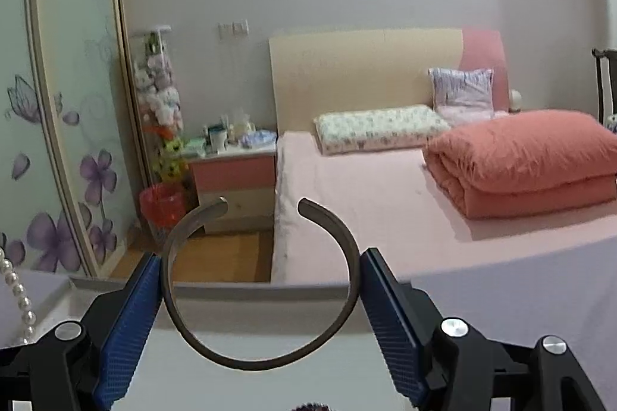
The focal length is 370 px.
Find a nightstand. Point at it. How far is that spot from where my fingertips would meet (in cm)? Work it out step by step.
Where the fingertips would meet: pixel (265, 264), depth ≈ 12.9 cm
Nightstand: pixel (237, 175), depth ≈ 189.4 cm
Ahead = object depth - fingertip depth = 189.4 - 12.9 = 176.5 cm
Right of the fingertips ≈ -12.6 cm
Down from the fingertips ≈ 2.8 cm
Straight-line distance = sqrt(ahead^2 + right^2 + down^2) = sqrt(176.5^2 + (-12.6)^2 + 2.8^2) = 177.0 cm
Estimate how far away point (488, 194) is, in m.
0.92
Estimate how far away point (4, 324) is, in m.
0.29
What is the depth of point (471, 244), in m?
0.85
